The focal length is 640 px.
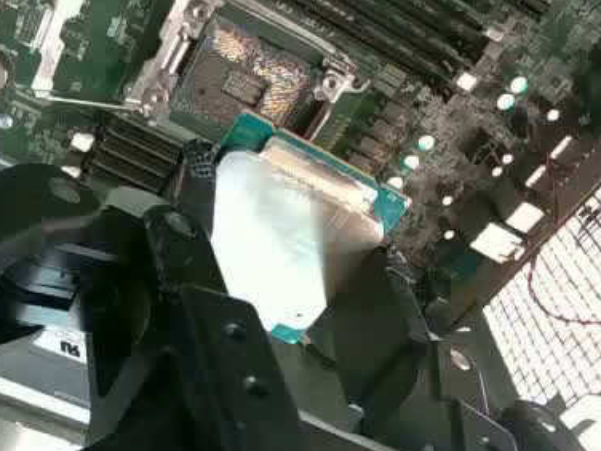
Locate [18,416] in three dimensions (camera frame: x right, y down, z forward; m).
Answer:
(-0.101, 0.069, 0.216)

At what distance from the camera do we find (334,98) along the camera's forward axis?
1.025ft

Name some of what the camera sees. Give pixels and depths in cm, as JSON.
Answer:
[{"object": "cpu cover", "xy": [106, 31], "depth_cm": 29.4}]

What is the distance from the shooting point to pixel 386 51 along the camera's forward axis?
306 millimetres

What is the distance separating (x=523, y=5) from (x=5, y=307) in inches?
10.52

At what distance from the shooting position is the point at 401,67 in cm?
30.9

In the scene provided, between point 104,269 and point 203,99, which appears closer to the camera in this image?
point 104,269

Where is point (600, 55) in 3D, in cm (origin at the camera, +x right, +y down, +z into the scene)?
(14.0, -8.0, 31.5)

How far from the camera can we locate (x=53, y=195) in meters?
0.10

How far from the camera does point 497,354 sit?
0.32 meters

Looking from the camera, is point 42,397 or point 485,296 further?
point 485,296

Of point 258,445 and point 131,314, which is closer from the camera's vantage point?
point 258,445

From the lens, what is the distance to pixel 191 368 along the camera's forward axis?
7.8 centimetres

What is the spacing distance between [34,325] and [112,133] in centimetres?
22.6

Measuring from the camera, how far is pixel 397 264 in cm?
14.4

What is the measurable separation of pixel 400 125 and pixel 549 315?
11.5 centimetres

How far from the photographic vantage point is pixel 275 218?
0.459ft

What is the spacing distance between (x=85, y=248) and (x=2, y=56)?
23.6 centimetres
